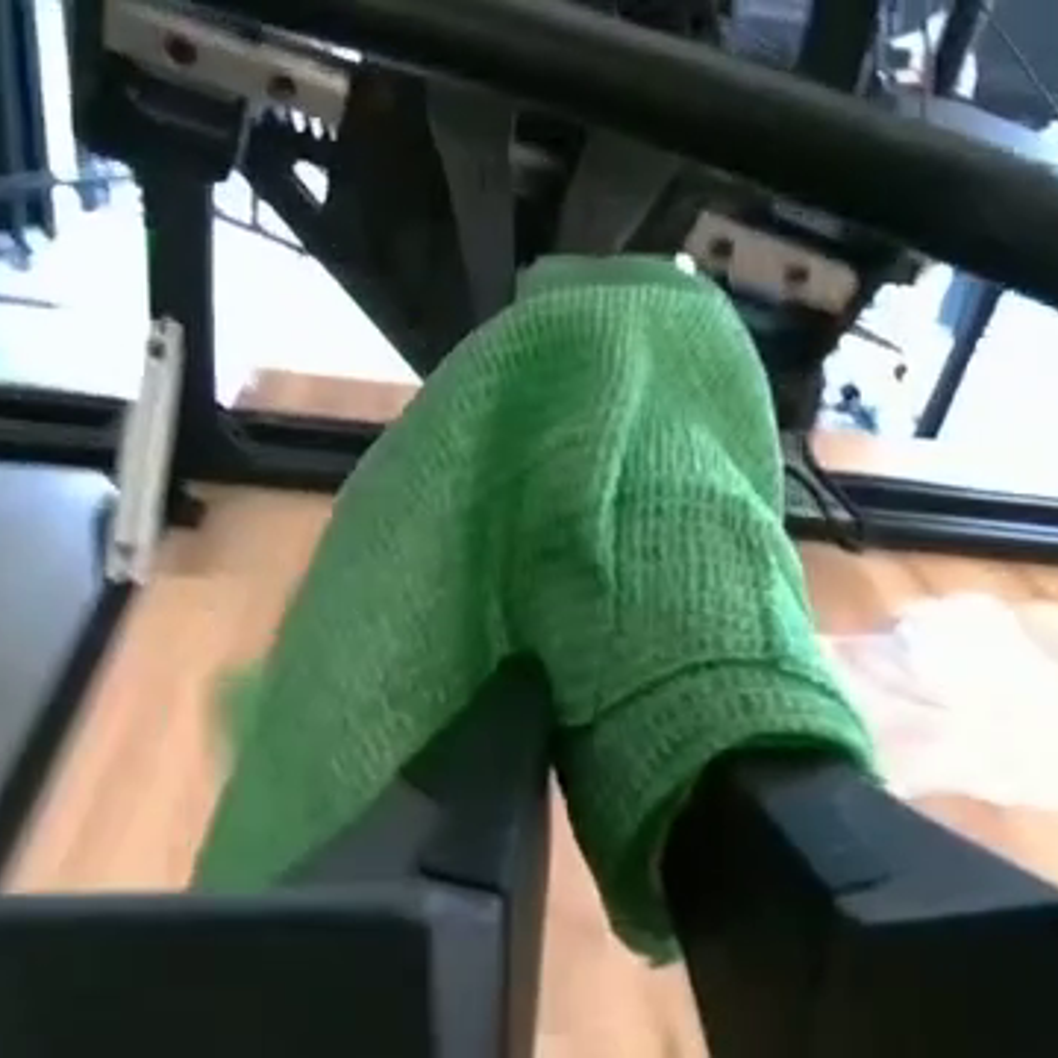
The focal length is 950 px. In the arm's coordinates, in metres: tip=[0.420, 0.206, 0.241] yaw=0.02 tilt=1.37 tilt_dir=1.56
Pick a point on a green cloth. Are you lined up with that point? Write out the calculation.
Green cloth: at (559, 527)
Where the gripper would land, going straight down: (604, 696)
Gap right in the image ≈ -0.008 m
Gap up in the image ≈ 0.004 m
Image right, in the arm's axes = (cos(yaw), sin(yaw)) = (cos(0.02), sin(0.02)) = (1.000, 0.020)
Image up, in the arm's axes = (-sin(yaw), cos(yaw)) = (-0.020, 1.000)
Move = gap right × image right + gap up × image up = -0.008 × (1.000, 0.020) + 0.004 × (-0.020, 1.000) = (-0.008, 0.004) m
New position = tip + move = (0.420, 0.206) + (-0.008, 0.004) = (0.412, 0.210) m
Distance to move = √((-0.008)² + 0.004²) = 0.009 m
Lined up (within 0.02 m)? 0.009 < 0.02, so yes
